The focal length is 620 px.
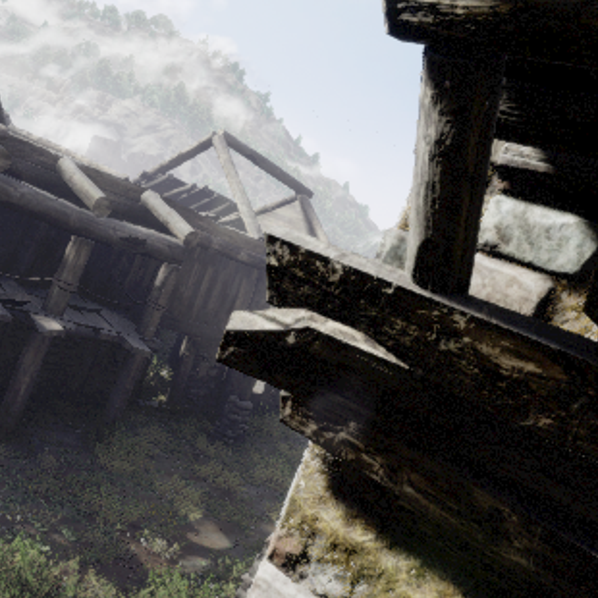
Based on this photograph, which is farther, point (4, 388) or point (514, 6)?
point (4, 388)

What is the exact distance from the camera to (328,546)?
163 inches

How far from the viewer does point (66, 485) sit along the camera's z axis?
11.6 meters

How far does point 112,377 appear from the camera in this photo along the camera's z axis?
16.3 m

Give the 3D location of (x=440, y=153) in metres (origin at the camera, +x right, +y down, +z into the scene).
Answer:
(0.54, -0.56, 2.40)

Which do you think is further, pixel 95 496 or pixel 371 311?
pixel 95 496

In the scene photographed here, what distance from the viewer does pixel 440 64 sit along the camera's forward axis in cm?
221

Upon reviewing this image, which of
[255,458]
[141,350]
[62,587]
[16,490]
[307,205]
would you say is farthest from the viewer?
[307,205]

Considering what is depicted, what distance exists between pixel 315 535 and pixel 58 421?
11713mm

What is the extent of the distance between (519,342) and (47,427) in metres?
13.1

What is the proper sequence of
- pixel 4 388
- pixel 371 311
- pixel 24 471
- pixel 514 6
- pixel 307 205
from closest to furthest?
1. pixel 514 6
2. pixel 371 311
3. pixel 24 471
4. pixel 4 388
5. pixel 307 205

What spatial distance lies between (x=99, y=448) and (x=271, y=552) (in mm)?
10256

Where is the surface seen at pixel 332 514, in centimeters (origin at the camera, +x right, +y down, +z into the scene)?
(22, 144, 415)

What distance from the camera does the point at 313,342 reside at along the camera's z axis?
3094 millimetres

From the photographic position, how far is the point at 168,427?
54.6 feet

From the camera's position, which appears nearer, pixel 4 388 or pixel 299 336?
pixel 299 336

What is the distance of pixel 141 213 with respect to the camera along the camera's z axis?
608 inches

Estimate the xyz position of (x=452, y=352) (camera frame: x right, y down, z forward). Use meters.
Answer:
(0.69, 0.24, 2.81)

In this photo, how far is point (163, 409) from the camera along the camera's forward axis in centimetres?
1763

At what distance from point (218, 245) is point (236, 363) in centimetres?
1448

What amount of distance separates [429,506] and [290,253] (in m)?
1.62

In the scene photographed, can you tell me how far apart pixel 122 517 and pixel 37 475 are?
1.86 meters

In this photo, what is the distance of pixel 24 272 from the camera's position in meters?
13.8
